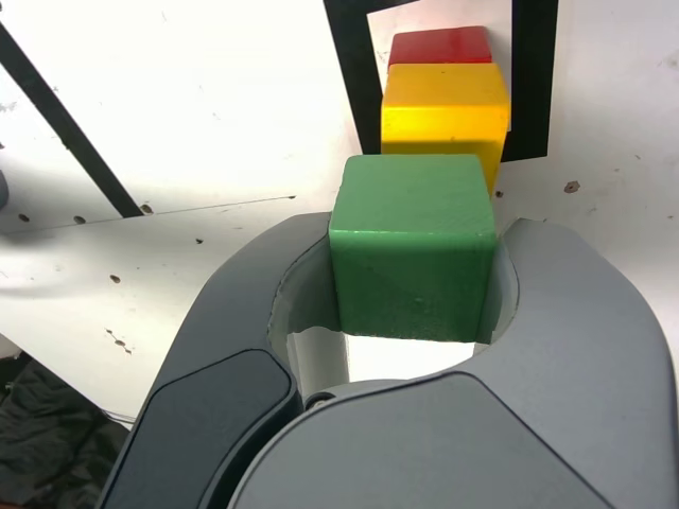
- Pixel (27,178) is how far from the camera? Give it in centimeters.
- About 29.5 cm from the camera.
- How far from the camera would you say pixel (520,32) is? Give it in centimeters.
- 18.2 cm from the camera.
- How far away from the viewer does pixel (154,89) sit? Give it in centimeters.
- It's roughly 23.0 cm from the lens.
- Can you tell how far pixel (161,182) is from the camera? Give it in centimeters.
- It's about 27.7 cm away.
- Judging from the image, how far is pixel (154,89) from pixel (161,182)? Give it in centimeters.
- That's roughly 6.7 cm.
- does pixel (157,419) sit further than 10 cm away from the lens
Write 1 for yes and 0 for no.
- 0
